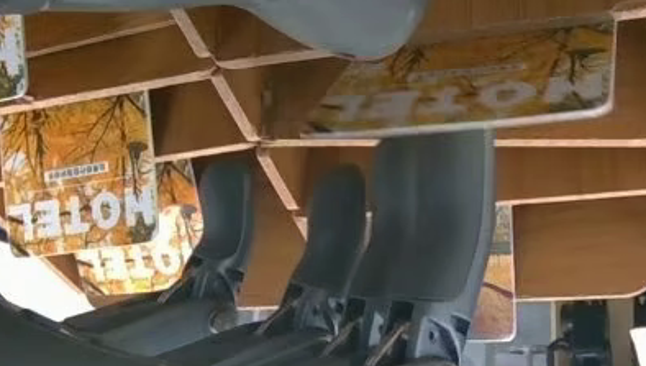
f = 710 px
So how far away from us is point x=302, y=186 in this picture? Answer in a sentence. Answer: Point x=302, y=186 sits about 193 mm away.
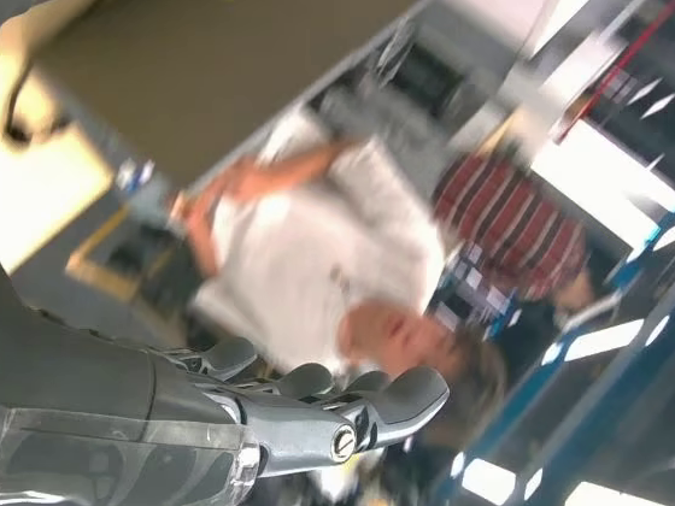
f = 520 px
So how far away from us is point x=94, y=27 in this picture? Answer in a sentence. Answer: Point x=94, y=27 sits about 398 mm away.
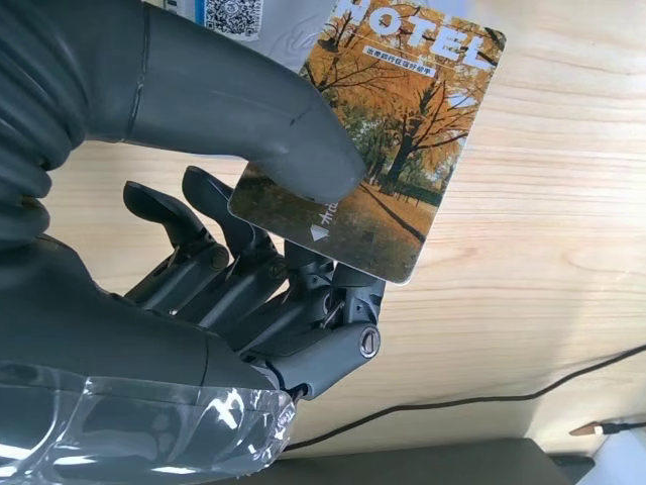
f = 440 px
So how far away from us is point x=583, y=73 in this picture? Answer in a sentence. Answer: Point x=583, y=73 sits about 222 mm away.
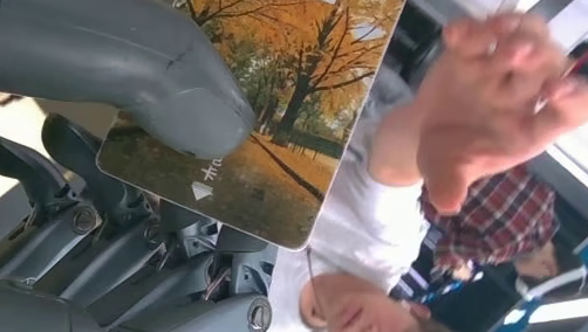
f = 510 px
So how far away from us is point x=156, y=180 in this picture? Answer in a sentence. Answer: Point x=156, y=180 sits about 126 mm away.
